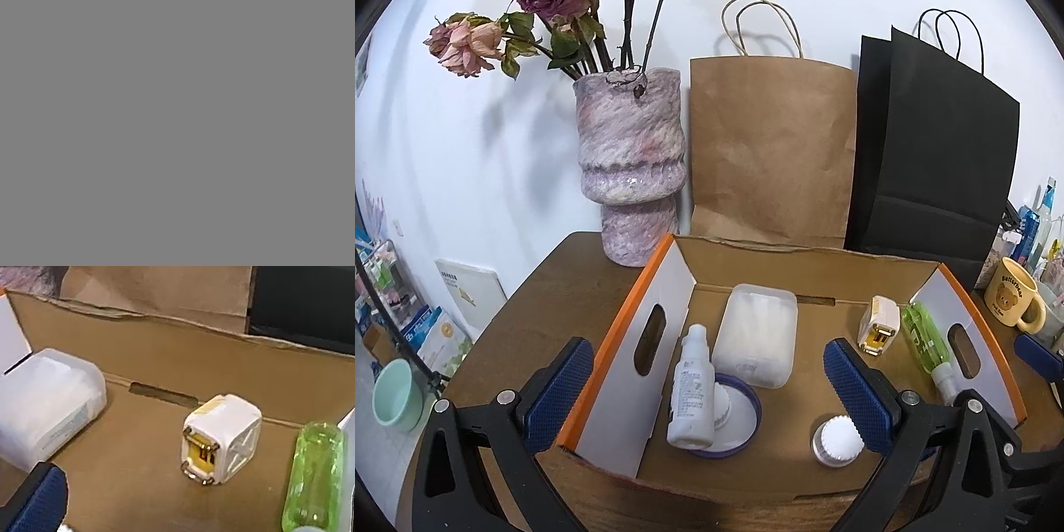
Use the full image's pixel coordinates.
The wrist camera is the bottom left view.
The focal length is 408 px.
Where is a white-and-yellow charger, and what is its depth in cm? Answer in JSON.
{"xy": [220, 440], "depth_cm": 22.8}
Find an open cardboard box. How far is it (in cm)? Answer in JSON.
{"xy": [194, 333], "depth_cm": 29.1}
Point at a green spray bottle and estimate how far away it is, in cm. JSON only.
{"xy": [310, 499], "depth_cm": 20.4}
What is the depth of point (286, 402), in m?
0.294
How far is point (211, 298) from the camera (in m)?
0.347
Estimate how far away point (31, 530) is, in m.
0.082
